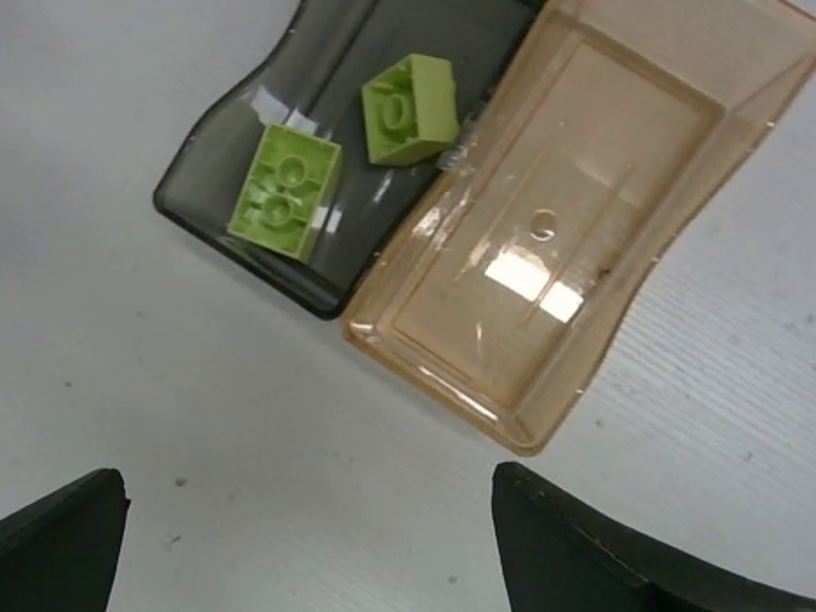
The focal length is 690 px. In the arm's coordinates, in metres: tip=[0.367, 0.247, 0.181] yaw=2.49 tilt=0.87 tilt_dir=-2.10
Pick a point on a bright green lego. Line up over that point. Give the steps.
Bright green lego: at (295, 170)
Where the gripper would land: (374, 432)
Offset right in the image ≈ -0.028 m
Offset up in the image ≈ 0.108 m
Image right, in the arm's axes = (cos(yaw), sin(yaw)) = (cos(2.49), sin(2.49)) = (-0.795, 0.606)
Image up, in the arm's axes = (-sin(yaw), cos(yaw)) = (-0.606, -0.795)
Move = offset right × image right + offset up × image up = -0.028 × (-0.795, 0.606) + 0.108 × (-0.606, -0.795) = (-0.043, -0.103) m
Target = tip + move = (0.367, 0.247) + (-0.043, -0.103) = (0.324, 0.144) m
Distance to move = √((-0.043)² + (-0.103)²) = 0.112 m
Lined up to begin with (within 0.02 m)? 0.112 ≥ 0.02, so no
